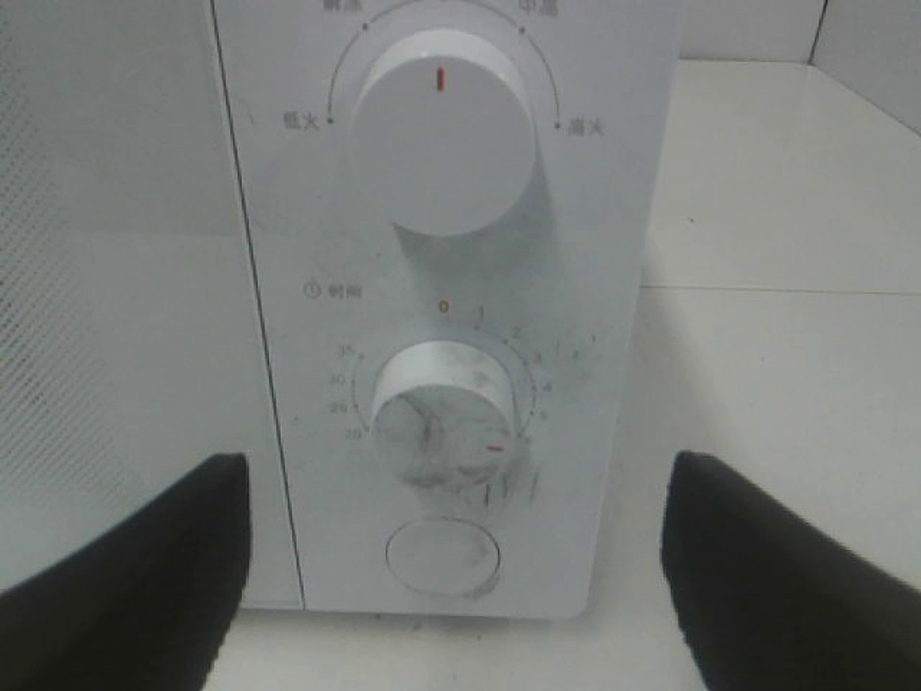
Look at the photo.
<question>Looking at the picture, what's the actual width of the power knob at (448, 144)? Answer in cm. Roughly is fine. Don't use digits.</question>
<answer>four centimetres</answer>
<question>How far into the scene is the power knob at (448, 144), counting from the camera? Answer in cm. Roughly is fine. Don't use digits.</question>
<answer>fourteen centimetres</answer>
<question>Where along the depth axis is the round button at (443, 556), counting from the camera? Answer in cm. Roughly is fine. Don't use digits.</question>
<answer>twenty-three centimetres</answer>
